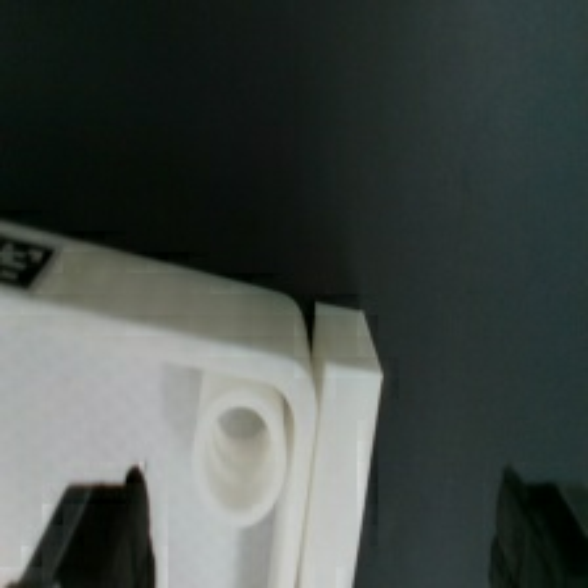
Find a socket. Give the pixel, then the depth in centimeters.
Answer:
(237, 452), 16.6 centimeters

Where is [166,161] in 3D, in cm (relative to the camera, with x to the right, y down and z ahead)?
(-4.8, -2.6, 15.1)

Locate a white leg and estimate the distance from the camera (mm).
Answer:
(347, 421), 150 mm

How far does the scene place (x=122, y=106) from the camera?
145mm

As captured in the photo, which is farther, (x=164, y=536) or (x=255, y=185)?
(x=164, y=536)

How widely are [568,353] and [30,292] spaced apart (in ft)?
0.690

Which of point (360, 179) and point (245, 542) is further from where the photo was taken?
point (245, 542)

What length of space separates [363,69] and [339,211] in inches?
1.20

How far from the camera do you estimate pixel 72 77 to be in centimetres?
14.2

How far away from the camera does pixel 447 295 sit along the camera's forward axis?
173mm

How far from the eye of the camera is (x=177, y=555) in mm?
187

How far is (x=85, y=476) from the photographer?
0.174m

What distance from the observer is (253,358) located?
5.49 inches

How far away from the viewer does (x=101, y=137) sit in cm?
14.7

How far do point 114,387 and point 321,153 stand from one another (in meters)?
0.097

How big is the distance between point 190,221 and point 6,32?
0.224 ft

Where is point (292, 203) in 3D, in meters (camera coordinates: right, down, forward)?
(-0.002, -0.019, 0.158)

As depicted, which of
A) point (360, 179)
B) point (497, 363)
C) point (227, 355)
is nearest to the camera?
point (227, 355)

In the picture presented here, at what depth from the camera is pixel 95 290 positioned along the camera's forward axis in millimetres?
137
